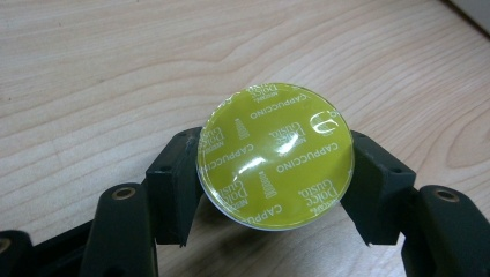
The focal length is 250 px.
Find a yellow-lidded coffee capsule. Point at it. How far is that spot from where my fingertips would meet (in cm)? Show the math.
Where the fingertips would meet: at (266, 155), depth ≈ 11.4 cm
Yellow-lidded coffee capsule: at (276, 152), depth ≈ 7.5 cm
Forward = object depth − fingertip depth = 7.5 − 11.4 = -3.9 cm
Right of the fingertips ≈ 0.0 cm
Down from the fingertips ≈ -0.3 cm
Straight-line distance = √(forward² + right² + down²) = √((-3.9)² + 0.0² + (-0.3)²) = 3.9 cm
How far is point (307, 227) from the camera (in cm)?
11.4
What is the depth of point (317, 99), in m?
0.08
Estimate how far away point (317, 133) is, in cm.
7.7
